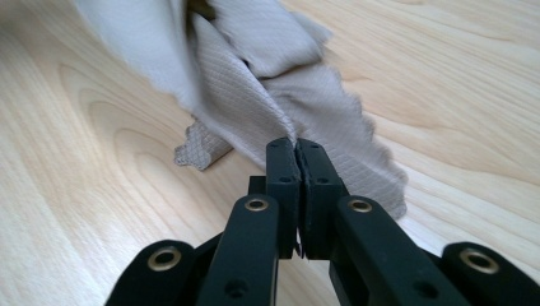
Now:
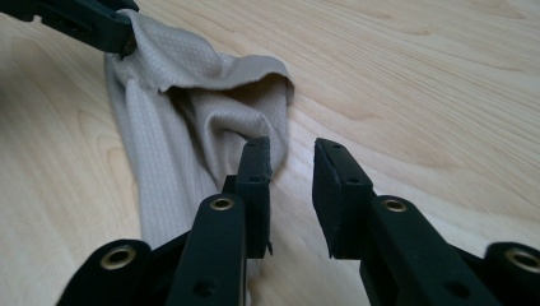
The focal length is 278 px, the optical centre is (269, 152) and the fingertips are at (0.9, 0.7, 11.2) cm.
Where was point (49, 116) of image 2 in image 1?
[28, 70]
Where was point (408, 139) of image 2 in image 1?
[398, 101]
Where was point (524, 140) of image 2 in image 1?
[511, 105]
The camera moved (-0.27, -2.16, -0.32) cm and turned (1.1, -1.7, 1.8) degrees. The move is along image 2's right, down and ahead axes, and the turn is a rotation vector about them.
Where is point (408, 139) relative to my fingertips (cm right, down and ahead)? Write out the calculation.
Match in image 1: (398, 101)
Lens distortion: small
With the camera's turn undone = (398, 101) rotated by (-1.1, 1.7, -1.8) degrees = (406, 102)
Disparity in y = 102 - 139 = -37 px
Pixels from centre = 102 - 152 = -50 px
Depth = (focal length * move down - pixels from centre * move ahead) / disparity = (278 * (-2.16) - (-50) * (-0.32)) / (-37) = (-600.48 - 16) / (-37) = -616.48 / (-37) = 16.7 cm
Right of the camera = (x - centre x) * depth / focal length = (408 - 269) * 16.7 / 278 = 8.3 cm
Down from the camera = (y - centre y) * depth / focal length = (139 - 152) * 16.7 / 278 = -0.8 cm
From the fingertips = (right, down, depth) - fingertips = (8.3, -0.8, 16.7) - (0.9, 0.7, 11.2) = (7.4, -1.5, 5.5) cm
Between the fingers? no
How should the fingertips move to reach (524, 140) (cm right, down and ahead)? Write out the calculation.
Match in image 1: (511, 105)
Lens distortion: small
With the camera's turn undone = (511, 105) rotated by (-1.1, 1.7, -1.8) degrees = (523, 101)
Disparity in y = 101 - 140 = -39 px
Pixels from centre = 101 - 152 = -51 px
Depth = (focal length * move down - pixels from centre * move ahead) / disparity = (278 * (-2.16) - (-51) * (-0.32)) / (-39) = (-600.48 - 16.32) / (-39) = -616.8 / (-39) = 15.8 cm
Right of the camera = (x - centre x) * depth / focal length = (524 - 269) * 15.8 / 278 = 14.5 cm
Down from the camera = (y - centre y) * depth / focal length = (140 - 152) * 15.8 / 278 = -0.7 cm
From the fingertips = (right, down, depth) - fingertips = (14.5, -0.7, 15.8) - (0.9, 0.7, 11.2) = (13.6, -1.4, 4.6) cm
Between the fingers? no
